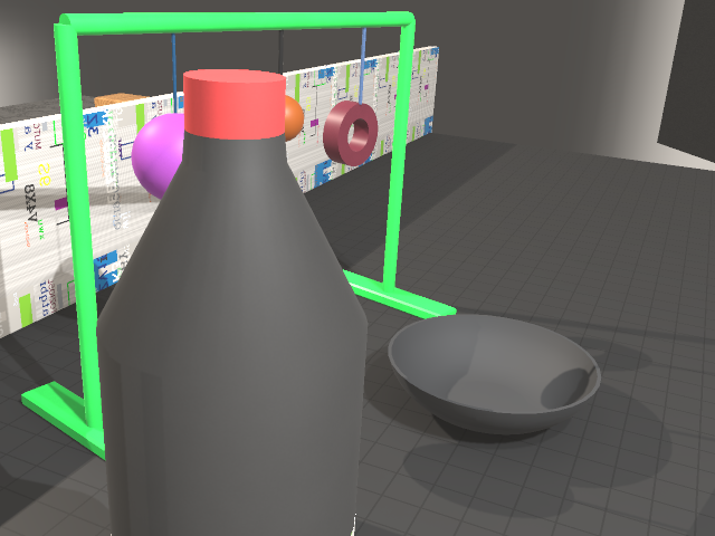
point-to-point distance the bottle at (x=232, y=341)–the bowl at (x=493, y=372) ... 52.2 cm
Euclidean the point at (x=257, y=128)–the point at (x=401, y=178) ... 59.8 cm
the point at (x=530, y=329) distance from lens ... 71.4 cm
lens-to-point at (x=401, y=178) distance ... 81.1 cm
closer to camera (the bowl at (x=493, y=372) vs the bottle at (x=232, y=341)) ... the bottle
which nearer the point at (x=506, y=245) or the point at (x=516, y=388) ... the point at (x=516, y=388)
